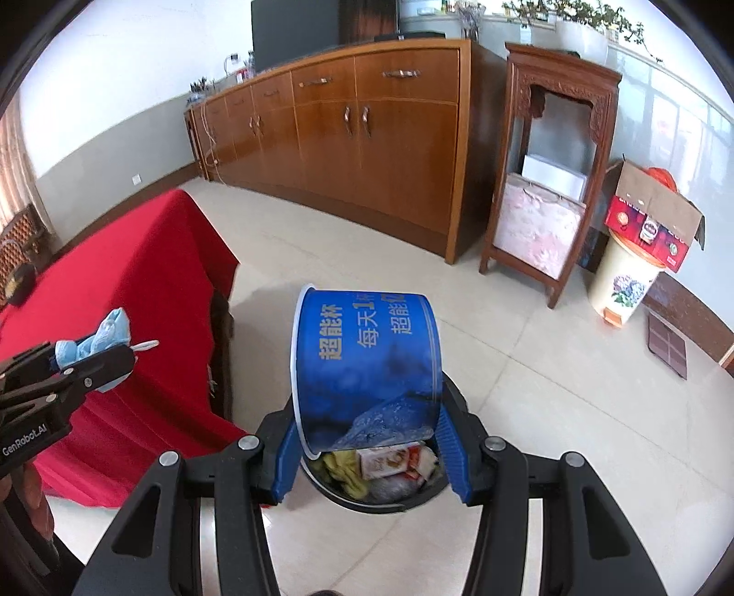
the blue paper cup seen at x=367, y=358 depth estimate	97 mm
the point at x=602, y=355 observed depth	656 mm
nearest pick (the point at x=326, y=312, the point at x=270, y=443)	The point at x=270, y=443
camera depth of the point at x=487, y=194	933 mm
